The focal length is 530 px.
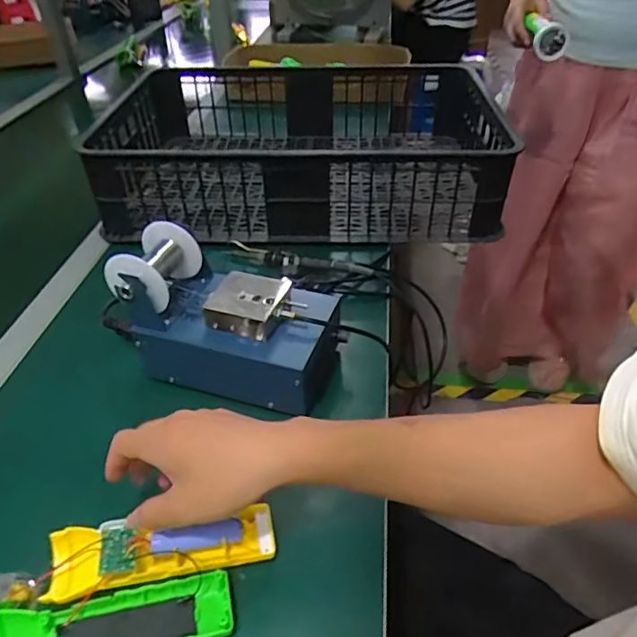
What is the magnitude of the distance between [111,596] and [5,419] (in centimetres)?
44.0

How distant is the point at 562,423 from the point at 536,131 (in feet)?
2.901

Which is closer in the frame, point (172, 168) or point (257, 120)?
point (172, 168)

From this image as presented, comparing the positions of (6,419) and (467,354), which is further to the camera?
(467,354)

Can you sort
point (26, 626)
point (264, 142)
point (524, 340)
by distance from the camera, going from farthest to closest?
point (524, 340) > point (264, 142) > point (26, 626)

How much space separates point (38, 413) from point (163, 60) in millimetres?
1810

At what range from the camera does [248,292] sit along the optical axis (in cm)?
51.7

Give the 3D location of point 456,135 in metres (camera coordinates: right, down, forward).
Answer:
(0.259, -0.345, 0.995)

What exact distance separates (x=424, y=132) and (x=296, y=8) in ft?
2.629

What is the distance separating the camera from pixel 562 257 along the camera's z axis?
3.705 feet

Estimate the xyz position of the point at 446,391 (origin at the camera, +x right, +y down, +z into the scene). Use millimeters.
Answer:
(369, 211, 1528)

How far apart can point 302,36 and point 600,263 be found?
1.149 meters

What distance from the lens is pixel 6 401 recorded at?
0.711 meters

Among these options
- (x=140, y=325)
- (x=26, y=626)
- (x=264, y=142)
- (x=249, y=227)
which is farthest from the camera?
(x=264, y=142)

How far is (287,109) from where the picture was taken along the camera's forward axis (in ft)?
3.198

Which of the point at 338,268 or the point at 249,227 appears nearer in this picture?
the point at 338,268

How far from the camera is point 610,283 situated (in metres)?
1.157

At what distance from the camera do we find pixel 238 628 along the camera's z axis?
1.190ft

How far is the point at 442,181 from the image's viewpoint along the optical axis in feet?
2.762

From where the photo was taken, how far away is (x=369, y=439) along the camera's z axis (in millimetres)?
349

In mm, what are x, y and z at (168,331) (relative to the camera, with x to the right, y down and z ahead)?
(-142, 12, 502)

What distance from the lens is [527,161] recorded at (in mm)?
1150

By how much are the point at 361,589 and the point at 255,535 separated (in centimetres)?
8.9
